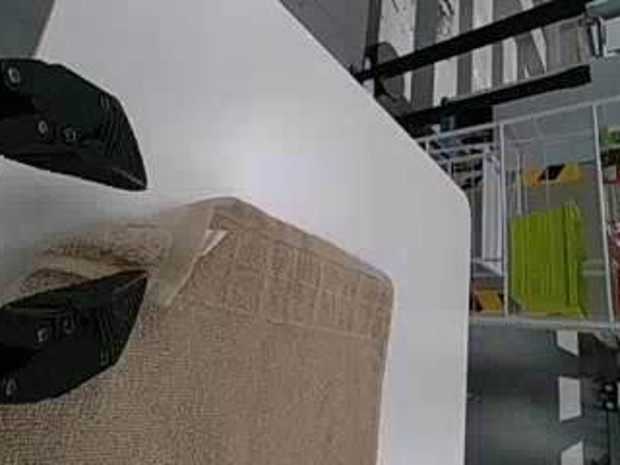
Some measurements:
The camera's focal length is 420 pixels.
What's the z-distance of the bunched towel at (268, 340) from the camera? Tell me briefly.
The distance between the lens and the bunched towel at (268, 340) is 29.2 centimeters.
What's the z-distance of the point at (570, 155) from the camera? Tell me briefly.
The distance between the lens and the point at (570, 155) is 174.5 centimeters.
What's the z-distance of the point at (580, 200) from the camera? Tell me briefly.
The distance between the lens and the point at (580, 200) is 193.7 centimeters.
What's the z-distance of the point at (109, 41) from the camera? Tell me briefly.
The distance between the lens and the point at (109, 41) is 23.3 centimeters.
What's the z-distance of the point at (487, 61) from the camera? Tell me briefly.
The distance between the lens and the point at (487, 61) is 402.2 centimeters.
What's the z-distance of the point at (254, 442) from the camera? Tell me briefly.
The distance between the lens and the point at (254, 442) is 27.7 centimeters.
